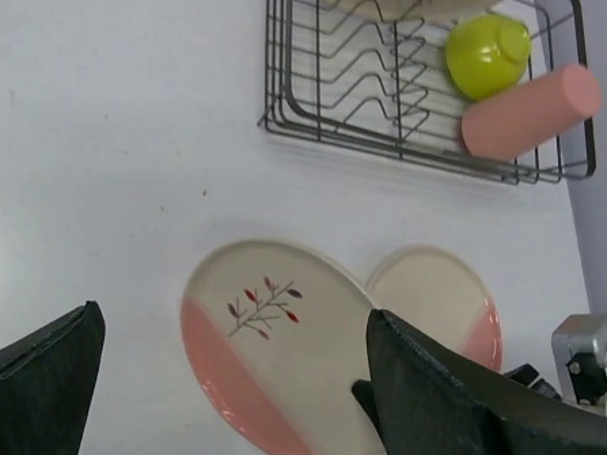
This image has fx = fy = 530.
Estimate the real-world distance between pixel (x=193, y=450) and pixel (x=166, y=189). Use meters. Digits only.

0.245

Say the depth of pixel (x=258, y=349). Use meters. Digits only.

0.439

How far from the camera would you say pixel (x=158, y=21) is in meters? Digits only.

0.535

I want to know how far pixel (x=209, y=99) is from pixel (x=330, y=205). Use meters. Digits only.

0.172

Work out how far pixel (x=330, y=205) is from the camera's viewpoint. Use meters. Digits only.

0.594

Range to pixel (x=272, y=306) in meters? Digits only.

0.421

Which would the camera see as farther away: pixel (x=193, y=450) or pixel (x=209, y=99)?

pixel (x=209, y=99)

